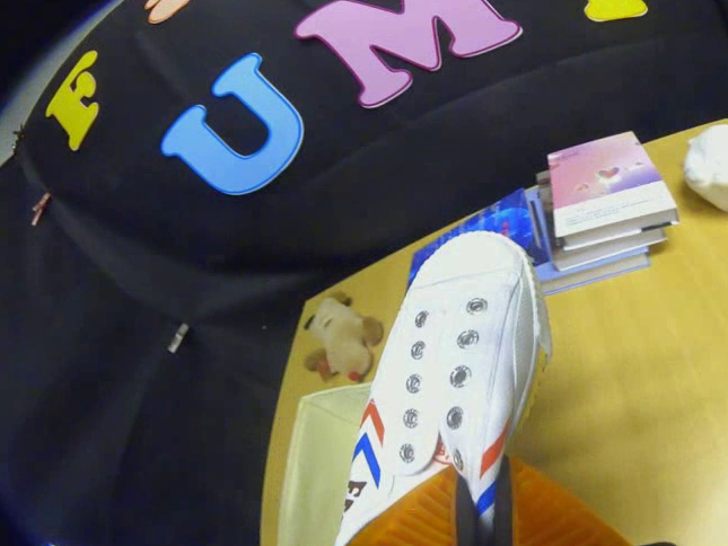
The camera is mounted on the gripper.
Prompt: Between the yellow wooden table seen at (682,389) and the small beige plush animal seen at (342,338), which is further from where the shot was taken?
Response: The small beige plush animal

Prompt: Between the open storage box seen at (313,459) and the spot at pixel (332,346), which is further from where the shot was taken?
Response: The spot at pixel (332,346)

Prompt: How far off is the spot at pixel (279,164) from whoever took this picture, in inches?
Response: About 32.0in

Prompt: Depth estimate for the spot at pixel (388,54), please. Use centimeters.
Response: About 61.0cm

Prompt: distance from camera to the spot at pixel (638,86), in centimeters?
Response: About 53.8cm

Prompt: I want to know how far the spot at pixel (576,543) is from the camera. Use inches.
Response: About 2.3in

